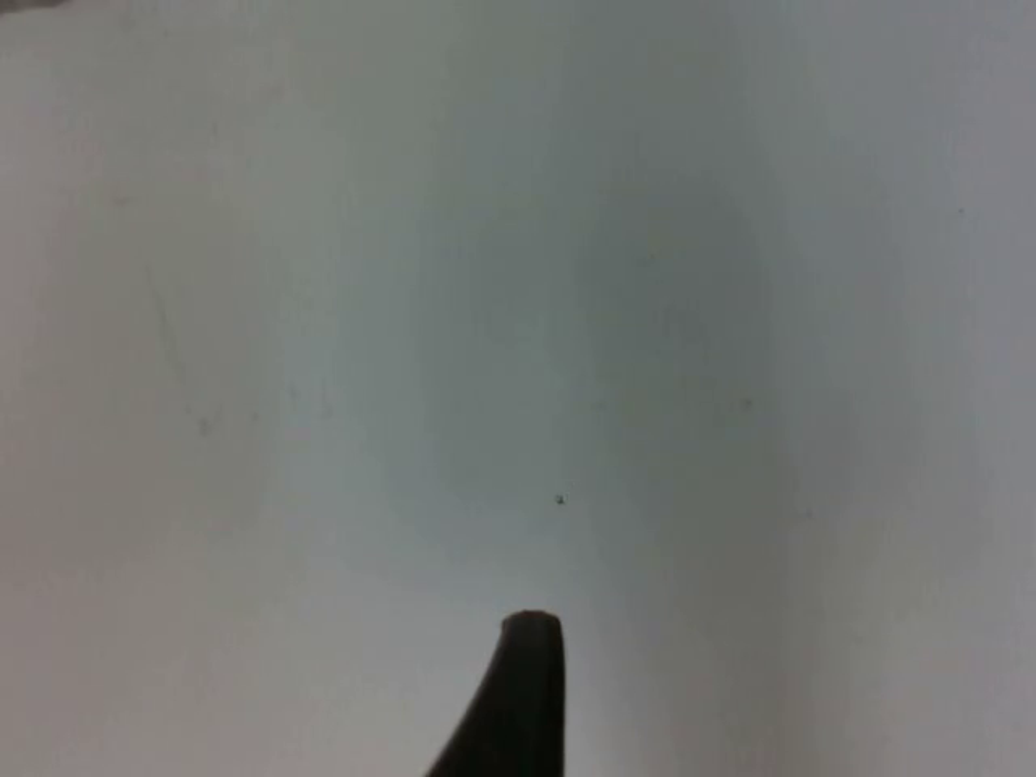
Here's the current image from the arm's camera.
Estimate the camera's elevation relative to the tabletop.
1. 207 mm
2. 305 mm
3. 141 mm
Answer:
2
